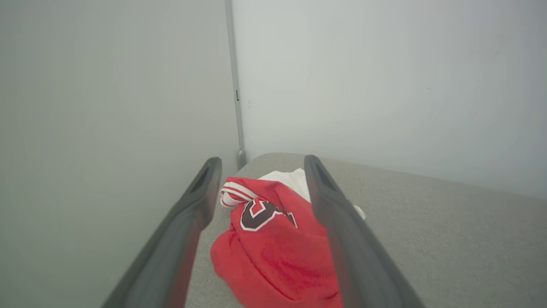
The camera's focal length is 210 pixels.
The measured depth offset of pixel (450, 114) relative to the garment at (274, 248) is 271 millimeters.
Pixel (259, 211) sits 258 millimeters from the camera.
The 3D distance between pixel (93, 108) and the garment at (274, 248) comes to 371 millimeters.
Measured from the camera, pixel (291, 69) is 639 millimeters away.
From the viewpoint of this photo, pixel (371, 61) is 542 millimeters away.
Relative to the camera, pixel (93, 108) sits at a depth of 346 millimeters.
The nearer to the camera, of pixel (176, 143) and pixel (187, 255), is pixel (187, 255).
